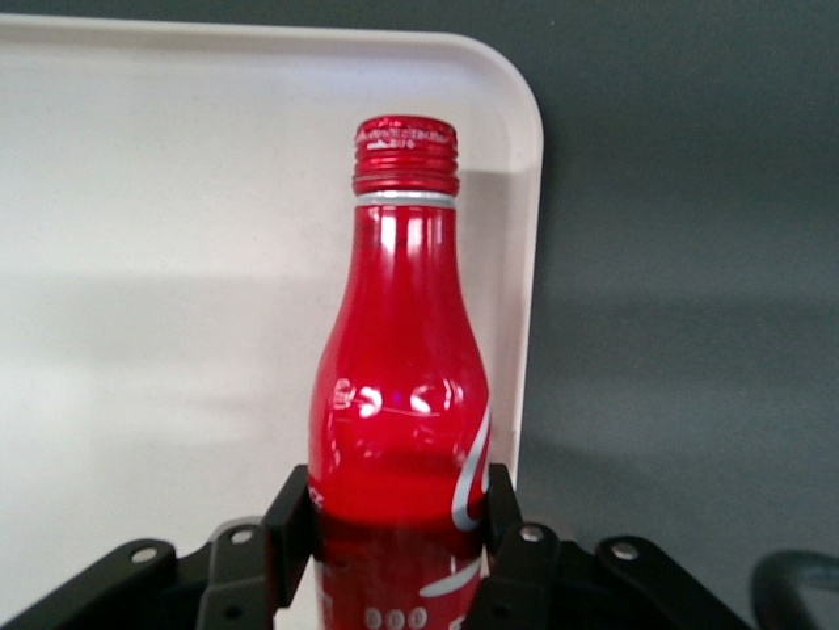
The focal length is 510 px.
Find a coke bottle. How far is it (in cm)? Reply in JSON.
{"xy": [400, 397], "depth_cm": 11.8}
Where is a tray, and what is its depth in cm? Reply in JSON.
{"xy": [176, 156], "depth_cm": 18.2}
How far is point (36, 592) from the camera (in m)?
0.20
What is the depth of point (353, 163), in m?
0.18
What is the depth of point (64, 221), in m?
0.19
